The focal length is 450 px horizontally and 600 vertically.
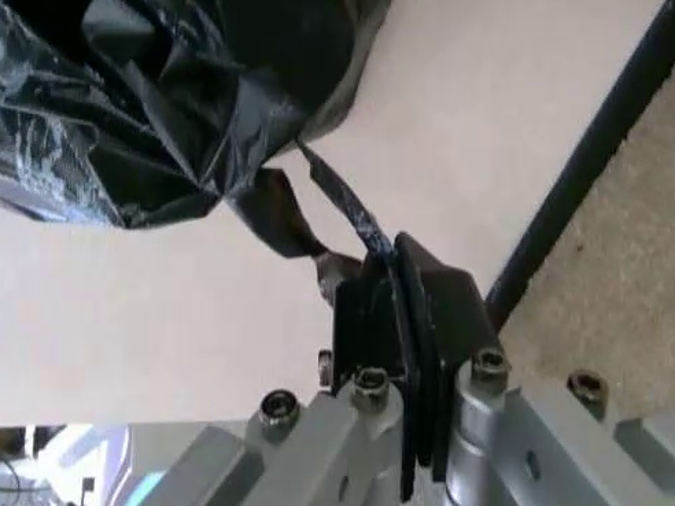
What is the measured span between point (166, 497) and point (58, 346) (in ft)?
1.652

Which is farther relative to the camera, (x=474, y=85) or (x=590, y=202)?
(x=590, y=202)

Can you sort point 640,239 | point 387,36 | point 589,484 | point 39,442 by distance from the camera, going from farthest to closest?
point 39,442, point 640,239, point 387,36, point 589,484

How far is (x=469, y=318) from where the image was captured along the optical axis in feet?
0.355

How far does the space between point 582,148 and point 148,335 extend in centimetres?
51.6

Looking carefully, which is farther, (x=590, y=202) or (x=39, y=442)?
(x=39, y=442)

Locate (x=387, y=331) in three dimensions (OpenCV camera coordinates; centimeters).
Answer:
(1.2, 1.4, 10.9)

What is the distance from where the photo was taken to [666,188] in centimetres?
45.2

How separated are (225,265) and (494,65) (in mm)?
307

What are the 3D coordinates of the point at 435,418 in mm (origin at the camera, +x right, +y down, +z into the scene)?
(22, 28, 100)

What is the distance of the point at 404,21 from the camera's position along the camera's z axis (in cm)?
36.9

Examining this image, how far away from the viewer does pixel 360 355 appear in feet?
0.341

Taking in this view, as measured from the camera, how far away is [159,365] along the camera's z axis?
21.19 inches

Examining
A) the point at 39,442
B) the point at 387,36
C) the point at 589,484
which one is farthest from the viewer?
the point at 39,442

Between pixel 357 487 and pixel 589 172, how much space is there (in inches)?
20.94

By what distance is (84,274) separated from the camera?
43.9 cm

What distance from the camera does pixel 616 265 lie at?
1.629 feet

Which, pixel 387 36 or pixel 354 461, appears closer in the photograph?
pixel 354 461

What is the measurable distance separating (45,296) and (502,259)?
527 millimetres

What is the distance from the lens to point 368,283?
122 mm

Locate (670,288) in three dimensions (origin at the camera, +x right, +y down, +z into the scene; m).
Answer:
(0.341, 0.027, 0.445)

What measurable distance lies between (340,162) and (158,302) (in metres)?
0.230

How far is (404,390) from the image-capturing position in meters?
0.098
